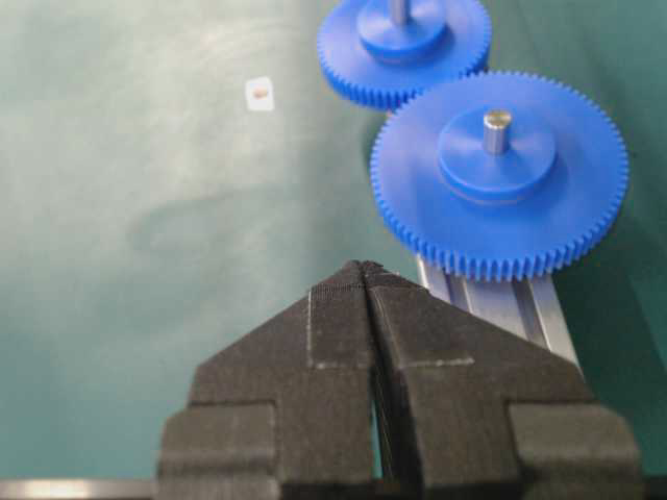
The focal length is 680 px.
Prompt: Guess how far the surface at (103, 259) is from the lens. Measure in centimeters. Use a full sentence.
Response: In camera coordinates, the surface at (103, 259) has a depth of 42 cm.

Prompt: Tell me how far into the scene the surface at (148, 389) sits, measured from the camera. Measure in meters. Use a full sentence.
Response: The surface at (148, 389) is at a depth of 0.37 m.

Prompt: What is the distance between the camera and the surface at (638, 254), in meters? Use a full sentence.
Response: The range from the camera to the surface at (638, 254) is 0.36 m.

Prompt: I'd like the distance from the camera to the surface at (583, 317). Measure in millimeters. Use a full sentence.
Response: The camera is separated from the surface at (583, 317) by 348 mm.

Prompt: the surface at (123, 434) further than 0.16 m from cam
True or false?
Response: True.

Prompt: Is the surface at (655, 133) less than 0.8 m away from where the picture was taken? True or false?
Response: True.

